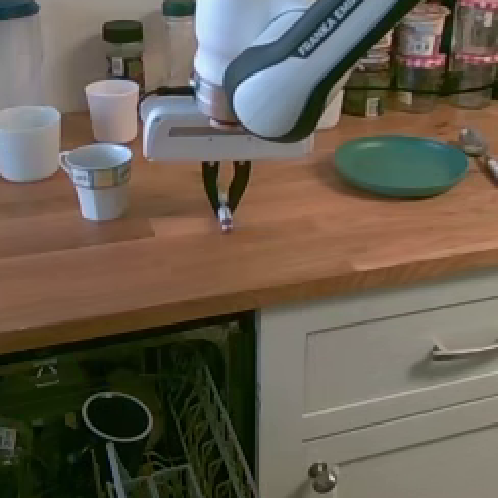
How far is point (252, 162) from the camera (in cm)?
97.8
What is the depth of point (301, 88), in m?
0.72
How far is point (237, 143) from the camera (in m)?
0.95
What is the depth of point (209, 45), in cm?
83.8
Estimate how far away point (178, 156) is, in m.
0.95
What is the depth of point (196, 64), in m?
0.88
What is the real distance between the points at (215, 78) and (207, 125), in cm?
8.2
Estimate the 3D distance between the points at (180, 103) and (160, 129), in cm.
3.8
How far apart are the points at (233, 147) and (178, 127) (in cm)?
7.0
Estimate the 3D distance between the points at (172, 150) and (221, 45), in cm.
16.4
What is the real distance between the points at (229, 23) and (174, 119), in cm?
14.9
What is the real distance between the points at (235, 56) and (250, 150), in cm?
15.1
